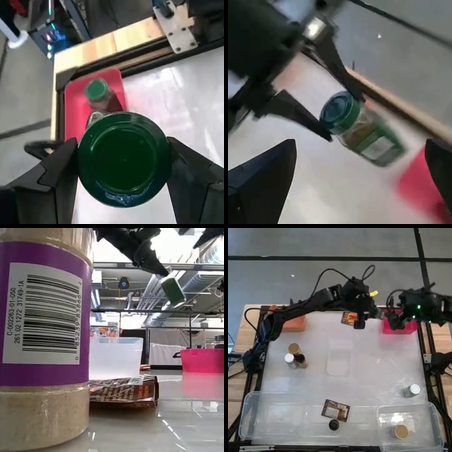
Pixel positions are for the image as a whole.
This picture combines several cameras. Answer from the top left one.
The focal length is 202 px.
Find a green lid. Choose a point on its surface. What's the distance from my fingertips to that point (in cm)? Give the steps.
Where the fingertips would meet: at (119, 148), depth: about 11.0 cm
Green lid: at (125, 154), depth: about 9.3 cm
Forward = object depth - fingertip depth = 9.3 - 11.0 = -1.7 cm
Right of the fingertips: about 0.1 cm
Down from the fingertips: about 0.0 cm
Straight-line distance = sqrt(forward^2 + right^2 + down^2) = sqrt((-1.7)^2 + 0.1^2 + 0.0^2) = 1.7 cm
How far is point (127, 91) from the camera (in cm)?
46.9
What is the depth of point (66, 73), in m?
0.54
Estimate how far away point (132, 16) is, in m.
1.79
